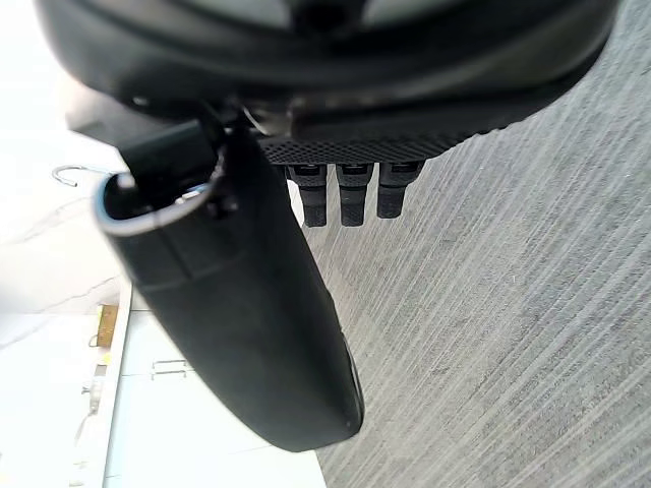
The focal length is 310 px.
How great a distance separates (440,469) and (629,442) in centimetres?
44.0

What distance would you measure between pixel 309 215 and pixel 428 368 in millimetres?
818

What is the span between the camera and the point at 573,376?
569mm

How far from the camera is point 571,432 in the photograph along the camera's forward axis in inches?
22.08

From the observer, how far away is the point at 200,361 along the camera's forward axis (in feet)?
0.175

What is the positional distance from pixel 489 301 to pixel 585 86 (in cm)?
47.7

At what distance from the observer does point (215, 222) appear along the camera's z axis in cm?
4.5

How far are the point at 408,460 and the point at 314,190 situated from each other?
0.994 m

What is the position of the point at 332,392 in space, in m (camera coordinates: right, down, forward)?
(0.001, 0.031, 0.066)

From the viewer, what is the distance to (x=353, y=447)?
1083mm

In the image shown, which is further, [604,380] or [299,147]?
[604,380]

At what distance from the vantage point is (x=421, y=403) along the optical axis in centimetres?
85.7

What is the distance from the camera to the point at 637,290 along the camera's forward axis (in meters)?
0.501

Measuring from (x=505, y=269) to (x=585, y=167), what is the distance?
251 millimetres

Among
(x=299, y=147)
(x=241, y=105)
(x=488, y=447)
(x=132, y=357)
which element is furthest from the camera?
(x=132, y=357)

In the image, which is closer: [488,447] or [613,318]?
[613,318]

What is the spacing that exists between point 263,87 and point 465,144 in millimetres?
883

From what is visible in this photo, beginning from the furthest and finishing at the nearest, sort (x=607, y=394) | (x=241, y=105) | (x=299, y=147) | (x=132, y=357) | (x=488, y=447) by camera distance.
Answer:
(x=132, y=357), (x=488, y=447), (x=607, y=394), (x=299, y=147), (x=241, y=105)

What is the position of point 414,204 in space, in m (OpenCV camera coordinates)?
(0.267, -0.136, 0.959)

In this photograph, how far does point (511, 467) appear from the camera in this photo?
0.645m

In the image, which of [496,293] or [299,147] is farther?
[496,293]

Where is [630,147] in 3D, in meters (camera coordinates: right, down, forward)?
(0.526, -0.175, 0.524)

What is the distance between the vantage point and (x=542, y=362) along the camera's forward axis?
615 millimetres
